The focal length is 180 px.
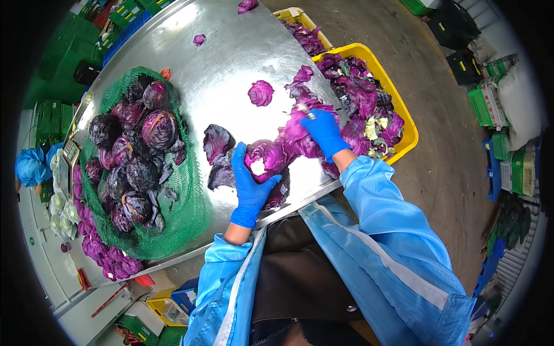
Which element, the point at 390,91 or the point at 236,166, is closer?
the point at 236,166

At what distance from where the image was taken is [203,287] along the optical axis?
0.932ft

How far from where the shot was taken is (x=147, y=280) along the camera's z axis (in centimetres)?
134.3

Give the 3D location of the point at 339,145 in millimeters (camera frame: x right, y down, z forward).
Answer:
(119, -57, 361)

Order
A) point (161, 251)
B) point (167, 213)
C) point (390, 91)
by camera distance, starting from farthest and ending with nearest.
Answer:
1. point (390, 91)
2. point (167, 213)
3. point (161, 251)

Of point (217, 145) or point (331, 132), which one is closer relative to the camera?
point (331, 132)

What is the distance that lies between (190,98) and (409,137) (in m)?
0.99

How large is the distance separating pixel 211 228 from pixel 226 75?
0.50 metres

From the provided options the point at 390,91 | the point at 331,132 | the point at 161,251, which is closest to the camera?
the point at 331,132

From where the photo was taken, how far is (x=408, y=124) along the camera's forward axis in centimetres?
70.0

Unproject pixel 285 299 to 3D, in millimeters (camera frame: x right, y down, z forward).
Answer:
(2, 152, 173)

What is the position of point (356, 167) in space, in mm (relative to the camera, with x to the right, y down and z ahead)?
(144, -10, 328)

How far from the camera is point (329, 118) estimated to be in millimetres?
396

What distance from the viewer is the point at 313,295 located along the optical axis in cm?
16.9

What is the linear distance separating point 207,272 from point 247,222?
14.7 centimetres

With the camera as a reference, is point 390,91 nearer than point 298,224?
No

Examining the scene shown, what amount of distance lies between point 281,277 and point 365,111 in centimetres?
69.1

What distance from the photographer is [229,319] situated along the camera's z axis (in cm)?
17.0

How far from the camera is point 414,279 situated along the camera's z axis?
0.409 ft

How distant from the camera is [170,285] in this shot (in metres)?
1.42

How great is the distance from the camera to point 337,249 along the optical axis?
8.83 inches

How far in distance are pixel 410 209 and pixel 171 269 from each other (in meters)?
2.03

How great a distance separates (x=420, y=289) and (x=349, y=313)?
80mm
